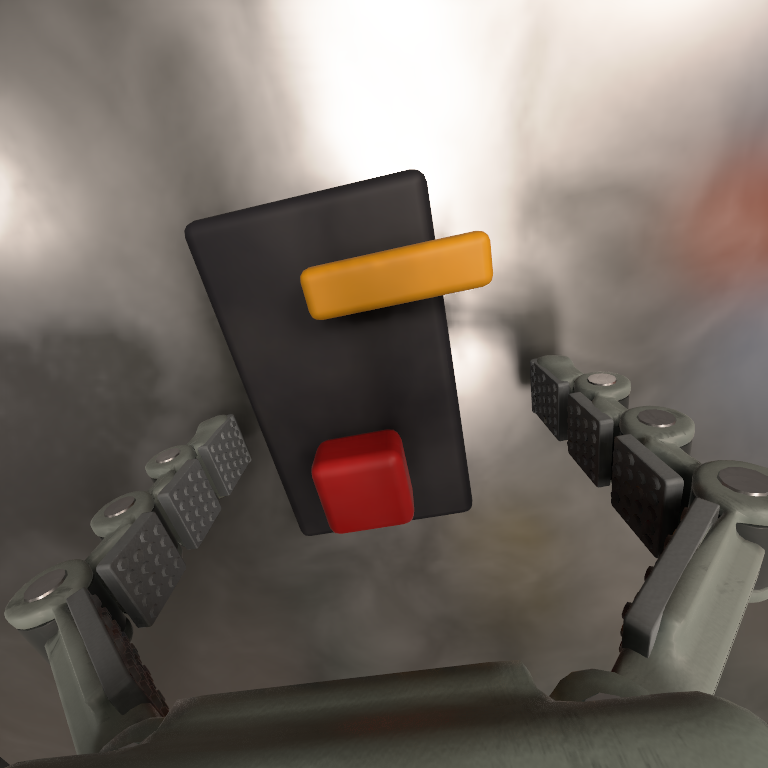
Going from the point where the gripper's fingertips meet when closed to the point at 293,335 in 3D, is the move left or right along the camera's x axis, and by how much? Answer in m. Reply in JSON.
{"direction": "left", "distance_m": 0.027}

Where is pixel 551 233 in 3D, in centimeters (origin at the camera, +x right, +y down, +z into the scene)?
(6.1, -5.5, 13.5)

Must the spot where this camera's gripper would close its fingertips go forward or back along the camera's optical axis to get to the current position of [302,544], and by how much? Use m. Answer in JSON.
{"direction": "forward", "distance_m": 0.048}

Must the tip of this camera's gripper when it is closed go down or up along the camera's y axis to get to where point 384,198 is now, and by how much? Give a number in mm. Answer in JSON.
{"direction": "up", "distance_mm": 60}

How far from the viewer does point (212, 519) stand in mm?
123

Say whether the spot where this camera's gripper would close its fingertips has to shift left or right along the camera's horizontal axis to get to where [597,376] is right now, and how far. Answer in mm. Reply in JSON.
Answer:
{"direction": "right", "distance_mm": 66}

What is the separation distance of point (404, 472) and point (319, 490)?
26 millimetres

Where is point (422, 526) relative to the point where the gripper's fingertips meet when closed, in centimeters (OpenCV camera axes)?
(2.0, 6.2, 4.3)

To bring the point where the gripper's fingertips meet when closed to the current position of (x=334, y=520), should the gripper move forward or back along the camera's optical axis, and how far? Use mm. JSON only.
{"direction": "back", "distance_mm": 34}

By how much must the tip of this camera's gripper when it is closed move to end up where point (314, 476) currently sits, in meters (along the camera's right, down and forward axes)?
(-0.020, 0.016, -0.039)

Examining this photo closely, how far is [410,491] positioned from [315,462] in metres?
0.031

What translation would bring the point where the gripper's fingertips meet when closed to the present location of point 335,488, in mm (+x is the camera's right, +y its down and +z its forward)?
(-14, 20, -39)

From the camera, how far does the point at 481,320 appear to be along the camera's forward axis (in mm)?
148

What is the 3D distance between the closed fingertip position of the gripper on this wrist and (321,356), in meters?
0.042

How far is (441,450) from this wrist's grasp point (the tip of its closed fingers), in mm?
30

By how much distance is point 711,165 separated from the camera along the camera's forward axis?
0.126m

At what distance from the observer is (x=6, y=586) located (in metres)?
0.212

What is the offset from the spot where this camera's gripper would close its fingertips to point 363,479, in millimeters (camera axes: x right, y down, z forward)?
(-5, 17, -40)

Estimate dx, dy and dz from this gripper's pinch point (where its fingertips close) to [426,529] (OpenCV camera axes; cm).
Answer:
(2.3, 6.4, 4.4)

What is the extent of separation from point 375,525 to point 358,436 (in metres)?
0.028
